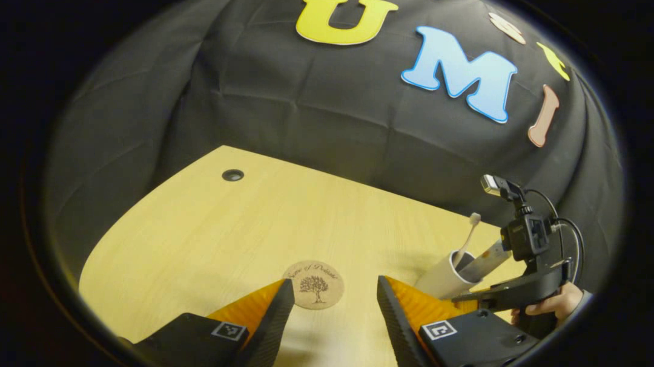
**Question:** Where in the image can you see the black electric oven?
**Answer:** The camera can't see the black electric oven from here.

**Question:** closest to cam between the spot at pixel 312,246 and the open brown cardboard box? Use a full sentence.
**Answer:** The camera can't see the open brown cardboard box from here.

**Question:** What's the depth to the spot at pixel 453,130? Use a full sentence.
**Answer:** The range from the camera to the spot at pixel 453,130 is 0.547 meters.

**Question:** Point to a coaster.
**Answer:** 313,284

